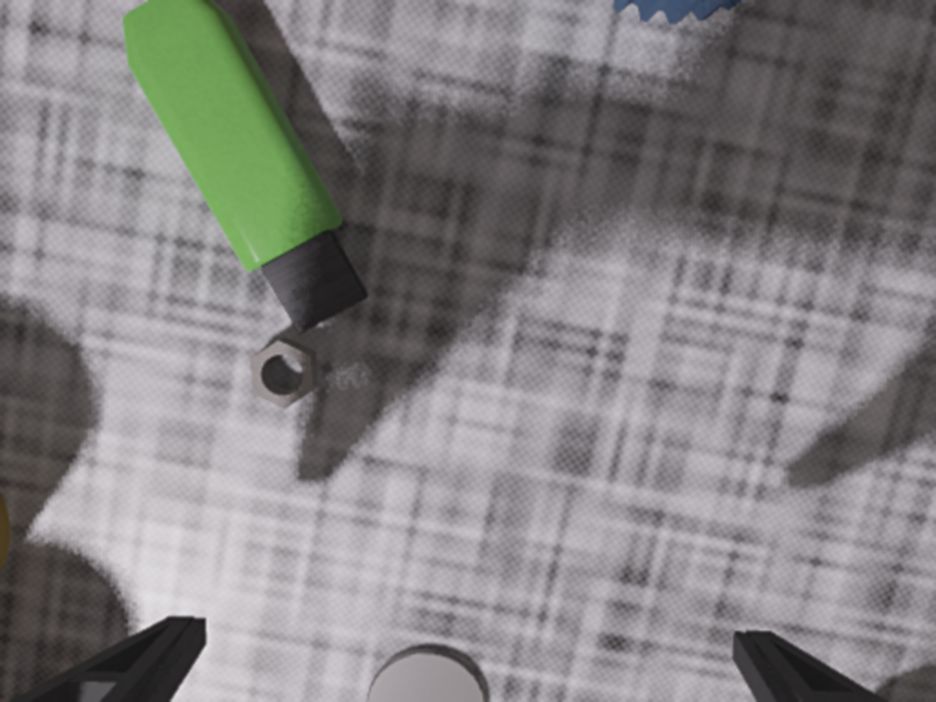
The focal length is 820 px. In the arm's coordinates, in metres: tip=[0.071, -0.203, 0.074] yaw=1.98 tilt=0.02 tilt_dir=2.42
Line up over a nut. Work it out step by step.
Nut: at (269, 386)
Where the gripper would land: (468, 558)
Gap right in the image: about -0.033 m
Gap up in the image: about 0.030 m
Image right, in the arm's axes = (cos(yaw), sin(yaw)) = (cos(1.98), sin(1.98)) = (-0.398, 0.917)
Image up, in the arm's axes = (-sin(yaw), cos(yaw)) = (-0.917, -0.398)
Move = gap right * image right + gap up * image up = -0.033 * (-0.398, 0.917) + 0.030 * (-0.917, -0.398) = (-0.014, -0.042) m
New position = tip + move = (0.071, -0.203) + (-0.014, -0.042) = (0.057, -0.245) m
Distance to move = sqrt((-0.014)^2 + (-0.042)^2) = 0.044 m
Lined up before moving (within 0.02 m)? 0.044 >= 0.02, so no
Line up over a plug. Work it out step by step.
Plug: at (242, 154)
Where the gripper would land: (468, 558)
Gap right in the image: about -0.035 m
Gap up in the image: about 0.066 m
Image right, in the arm's axes = (cos(yaw), sin(yaw)) = (cos(1.98), sin(1.98)) = (-0.398, 0.917)
Image up, in the arm's axes = (-sin(yaw), cos(yaw)) = (-0.917, -0.398)
Move = gap right * image right + gap up * image up = -0.035 * (-0.398, 0.917) + 0.066 * (-0.917, -0.398) = (-0.047, -0.058) m
New position = tip + move = (0.071, -0.203) + (-0.047, -0.058) = (0.024, -0.261) m
Distance to move = sqrt((-0.047)^2 + (-0.058)^2) = 0.075 m
Lined up before moving (within 0.02 m)? 0.075 >= 0.02, so no
